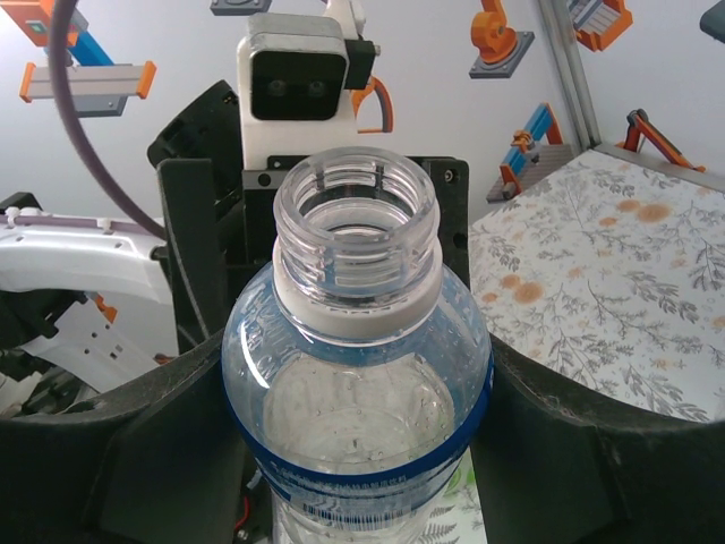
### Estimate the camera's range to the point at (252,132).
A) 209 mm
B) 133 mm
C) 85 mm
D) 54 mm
A

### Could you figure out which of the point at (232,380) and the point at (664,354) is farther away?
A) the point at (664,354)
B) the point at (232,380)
A

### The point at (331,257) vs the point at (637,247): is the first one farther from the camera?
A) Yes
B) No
B

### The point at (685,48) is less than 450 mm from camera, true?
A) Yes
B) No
B

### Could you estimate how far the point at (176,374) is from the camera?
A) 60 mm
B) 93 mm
B

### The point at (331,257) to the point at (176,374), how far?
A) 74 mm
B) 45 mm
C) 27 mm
B

